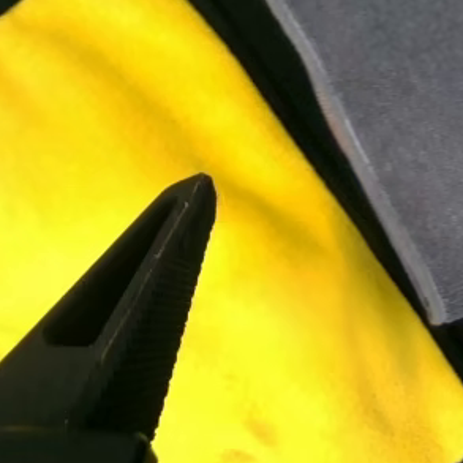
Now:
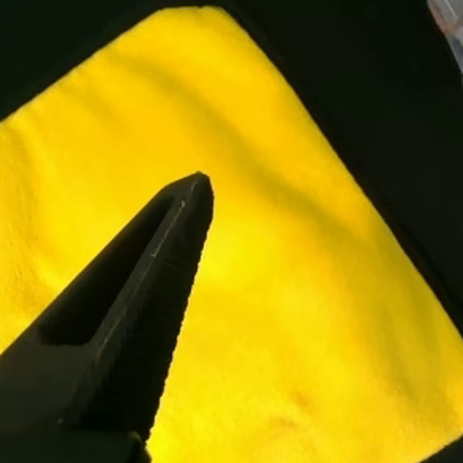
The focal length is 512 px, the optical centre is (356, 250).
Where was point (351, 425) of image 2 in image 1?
[316, 460]
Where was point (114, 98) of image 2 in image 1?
[21, 77]
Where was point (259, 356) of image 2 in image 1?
[208, 381]
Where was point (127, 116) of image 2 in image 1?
[37, 99]
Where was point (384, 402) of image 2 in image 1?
[354, 434]
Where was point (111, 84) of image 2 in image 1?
[17, 60]
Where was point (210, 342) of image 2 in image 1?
hidden
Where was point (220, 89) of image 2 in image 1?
[148, 62]
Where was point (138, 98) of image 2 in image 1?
[50, 77]
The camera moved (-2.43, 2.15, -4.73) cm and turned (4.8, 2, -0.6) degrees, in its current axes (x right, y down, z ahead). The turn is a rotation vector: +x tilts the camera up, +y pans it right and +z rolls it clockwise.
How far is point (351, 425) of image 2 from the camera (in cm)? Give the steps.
Match in image 1: (316, 460)
Lens distortion: small
With the camera's turn undone = (316, 460) rotated by (-4.8, -2, 0.6) degrees = (293, 512)
Parallax in y = 512 − 425 = 87 px
Pixels from centre = 512 − 250 = 262 px
Depth = (focal length × move down − pixels from centre × move ahead) ÷ parallax = (512 × 2.15 − 262 × (-4.73)) ÷ 87 = (1100.8 − (-1239.26)) ÷ 87 = 2340.06 ÷ 87 = 26.9 cm
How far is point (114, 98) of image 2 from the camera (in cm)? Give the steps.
Match in image 1: (21, 77)
Lens distortion: small
With the camera's turn undone = (21, 77) rotated by (-4.8, -2, 0.6) degrees = (5, 117)
Parallax in x = 5 − 114 = -109 px
Pixels from centre = 5 − 356 = -351 px
Depth = (focal length × move right − pixels from centre × move ahead) ÷ parallax = (512 × (-2.43) − (-351) × (-4.73)) ÷ (-109) = (-1244.16 − 1660.23) ÷ (-109) = -2904.39 ÷ (-109) = 26.6 cm
